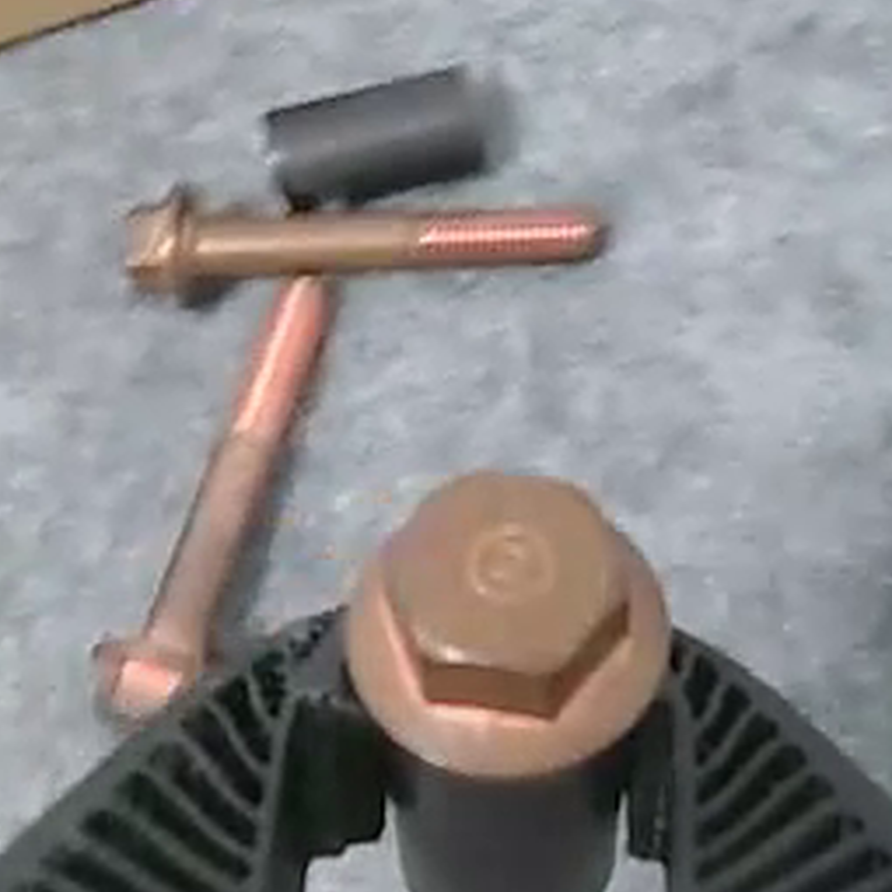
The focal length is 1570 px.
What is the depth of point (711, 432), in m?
0.245
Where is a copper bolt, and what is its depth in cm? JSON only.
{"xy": [145, 669], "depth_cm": 22.0}
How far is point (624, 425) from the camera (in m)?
0.247
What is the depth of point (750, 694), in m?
0.115
